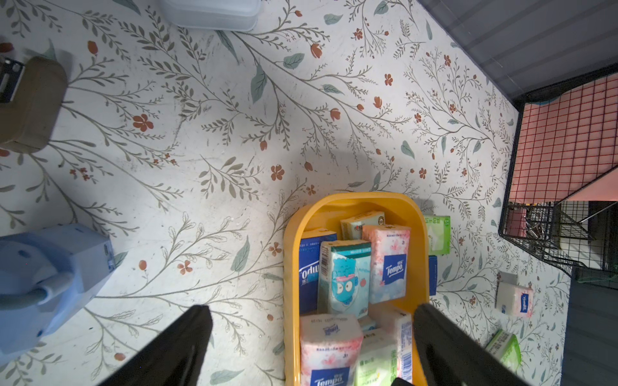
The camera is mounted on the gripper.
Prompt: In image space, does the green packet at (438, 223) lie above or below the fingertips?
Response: above

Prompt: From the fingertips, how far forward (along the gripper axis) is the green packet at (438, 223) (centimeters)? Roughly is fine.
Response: about 19 cm

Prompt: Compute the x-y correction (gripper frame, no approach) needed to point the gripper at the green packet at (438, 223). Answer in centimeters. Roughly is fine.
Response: 18 cm right, then 8 cm down

